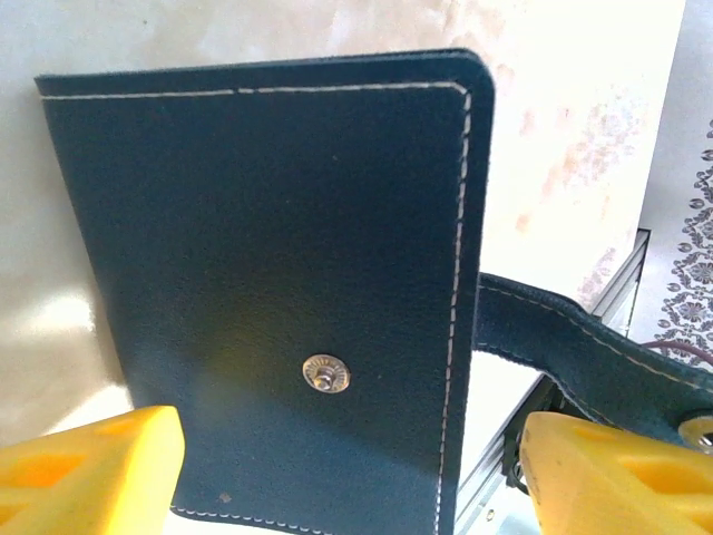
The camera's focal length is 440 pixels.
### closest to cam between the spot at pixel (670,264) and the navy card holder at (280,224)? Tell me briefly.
Going with the navy card holder at (280,224).

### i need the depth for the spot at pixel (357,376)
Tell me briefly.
Depth: 8.5 centimeters.

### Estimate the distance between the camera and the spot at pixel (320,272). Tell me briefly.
7.7 centimeters, roughly.

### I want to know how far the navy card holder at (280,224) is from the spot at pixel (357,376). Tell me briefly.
Estimated: 3.3 centimeters.

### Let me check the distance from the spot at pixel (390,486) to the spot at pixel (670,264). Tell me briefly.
Straight line: 64.0 centimeters.

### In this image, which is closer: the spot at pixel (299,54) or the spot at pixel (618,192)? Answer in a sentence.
The spot at pixel (299,54) is nearer the lens.

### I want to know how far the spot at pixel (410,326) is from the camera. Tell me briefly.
7.7 centimeters or so.

